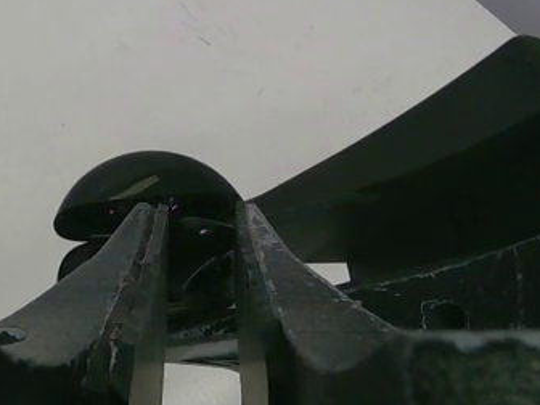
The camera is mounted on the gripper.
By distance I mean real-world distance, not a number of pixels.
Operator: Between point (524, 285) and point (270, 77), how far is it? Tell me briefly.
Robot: Looks like 41.3 cm.
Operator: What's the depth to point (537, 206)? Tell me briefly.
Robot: Estimated at 16.1 cm.
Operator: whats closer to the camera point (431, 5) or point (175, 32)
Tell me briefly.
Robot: It looks like point (175, 32) is nearer.
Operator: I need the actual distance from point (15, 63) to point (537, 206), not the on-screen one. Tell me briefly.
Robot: The distance is about 42.2 cm.
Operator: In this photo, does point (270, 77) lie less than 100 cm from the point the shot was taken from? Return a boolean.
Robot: true
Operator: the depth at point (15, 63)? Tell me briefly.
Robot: Maybe 47.0 cm.
